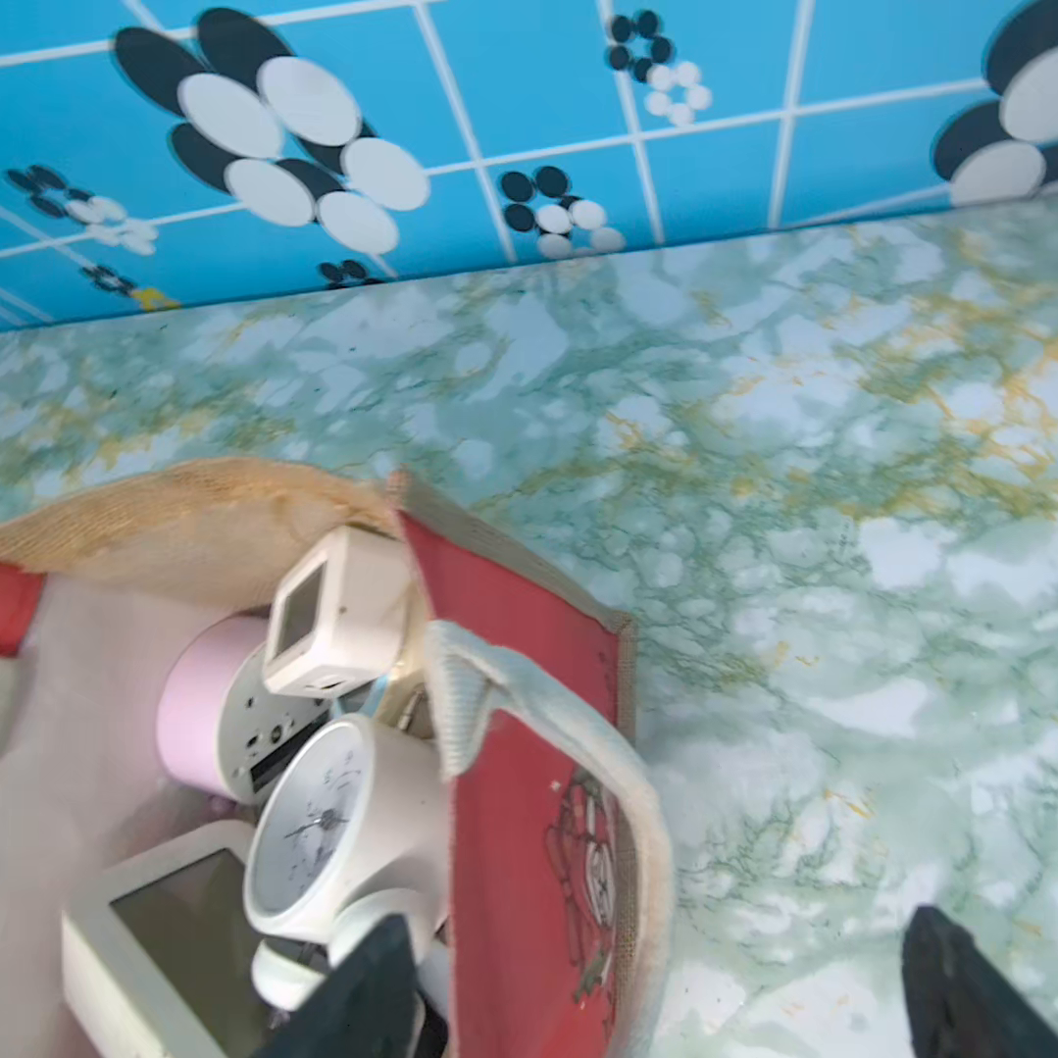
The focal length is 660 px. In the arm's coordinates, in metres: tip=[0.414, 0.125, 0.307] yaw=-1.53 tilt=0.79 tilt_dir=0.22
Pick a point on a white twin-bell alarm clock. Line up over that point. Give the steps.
White twin-bell alarm clock: pixel (326, 825)
Where the gripper would land: (723, 843)
Offset right in the image ≈ -0.137 m
Offset up in the image ≈ 0.012 m
Image right, in the arm's axes = (cos(yaw), sin(yaw)) = (cos(-1.53), sin(-1.53)) = (0.041, -0.999)
Image up, in the arm's axes = (-sin(yaw), cos(yaw)) = (0.999, 0.041)
Move = offset right × image right + offset up × image up = -0.137 × (0.041, -0.999) + 0.012 × (0.999, 0.041) = (0.006, 0.137) m
Goal = tip + move = (0.414, 0.125) + (0.006, 0.137) = (0.420, 0.262) m
Length of the move = √(0.006² + 0.137²) = 0.137 m
Lined up before moving (within 0.02 m)? 0.137 ≥ 0.02, so no
